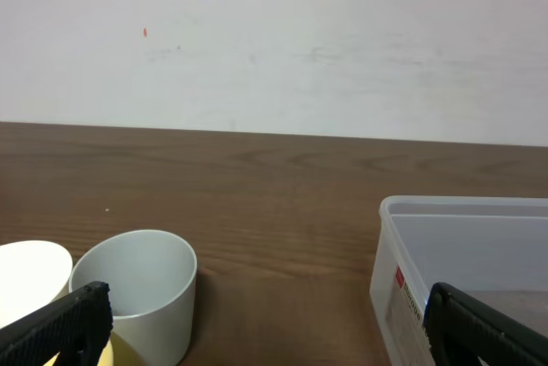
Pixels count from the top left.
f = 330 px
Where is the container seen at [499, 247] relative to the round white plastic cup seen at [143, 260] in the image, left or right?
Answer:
right
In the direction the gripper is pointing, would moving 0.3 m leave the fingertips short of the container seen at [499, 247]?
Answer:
no
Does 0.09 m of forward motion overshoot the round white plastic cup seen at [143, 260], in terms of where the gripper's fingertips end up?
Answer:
no
